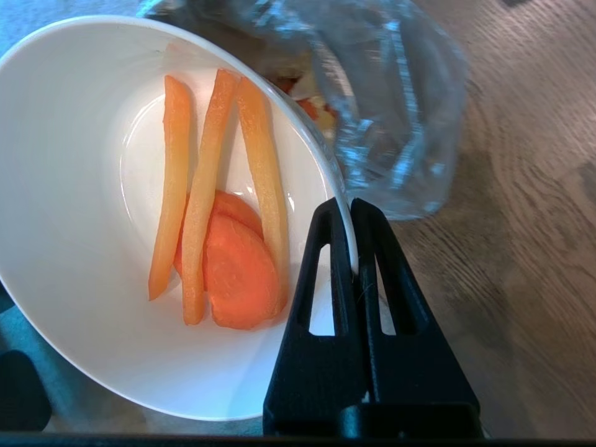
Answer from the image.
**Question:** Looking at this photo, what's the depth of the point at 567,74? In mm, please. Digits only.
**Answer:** 416

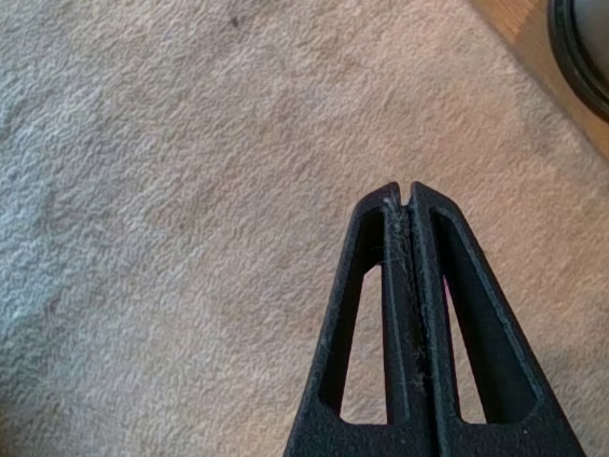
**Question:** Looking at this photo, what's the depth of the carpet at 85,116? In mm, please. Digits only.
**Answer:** 682

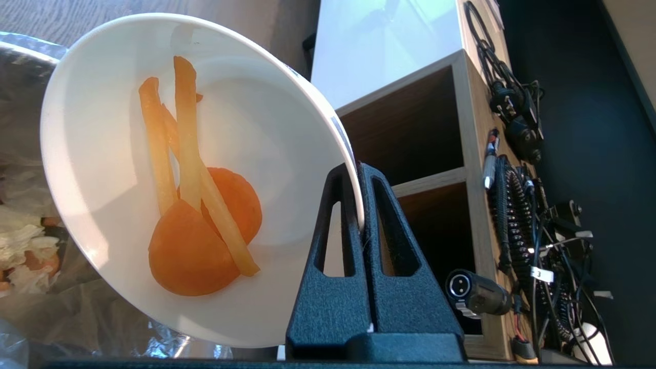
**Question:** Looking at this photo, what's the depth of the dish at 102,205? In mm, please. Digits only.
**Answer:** 132

